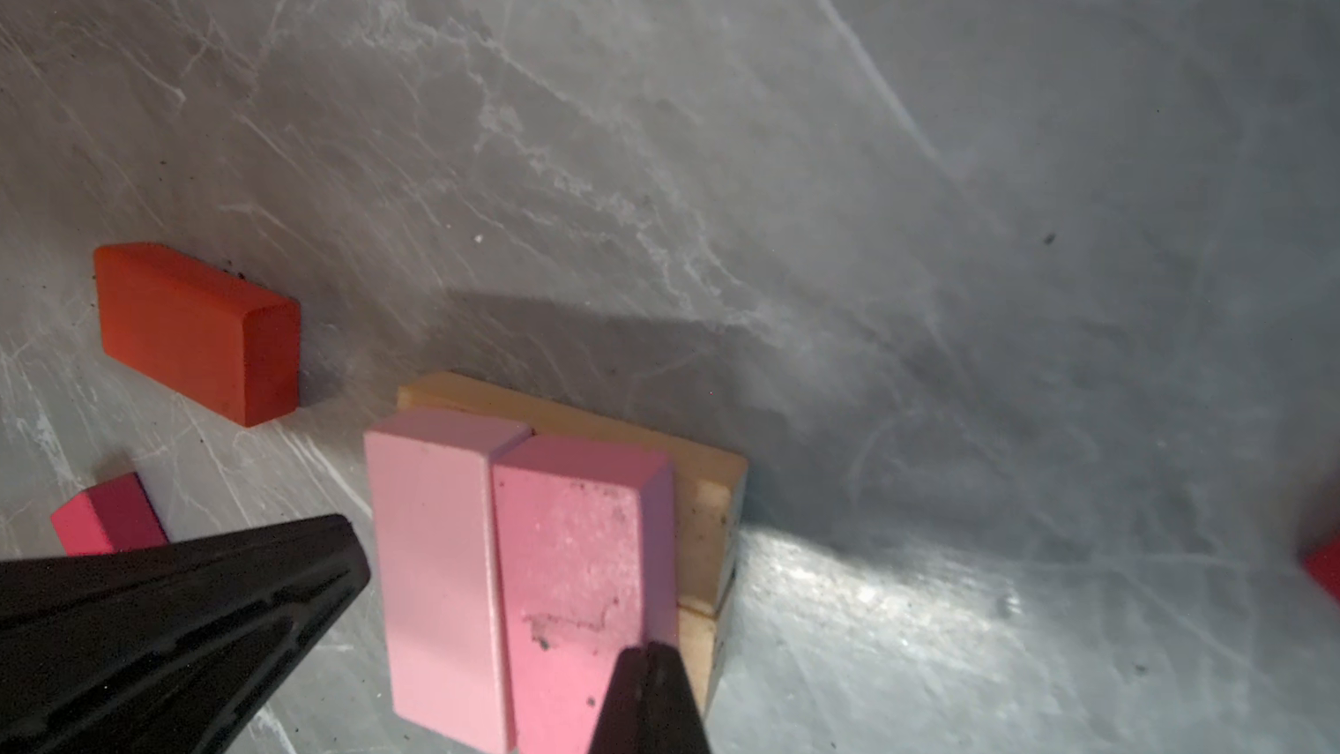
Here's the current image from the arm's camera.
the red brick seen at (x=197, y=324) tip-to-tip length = 2.5 inches
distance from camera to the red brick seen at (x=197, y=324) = 5.9 inches
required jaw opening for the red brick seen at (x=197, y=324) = 1.3 inches
